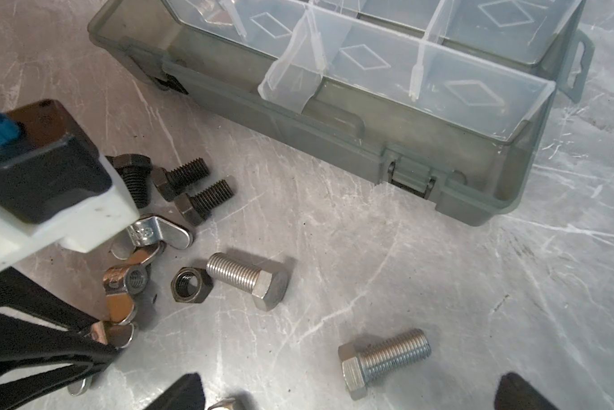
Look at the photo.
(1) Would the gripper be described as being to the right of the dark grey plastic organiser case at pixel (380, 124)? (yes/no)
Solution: no
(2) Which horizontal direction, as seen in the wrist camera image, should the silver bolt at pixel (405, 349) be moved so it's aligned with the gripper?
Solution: left
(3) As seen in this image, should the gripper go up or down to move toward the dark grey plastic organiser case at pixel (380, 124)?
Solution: up
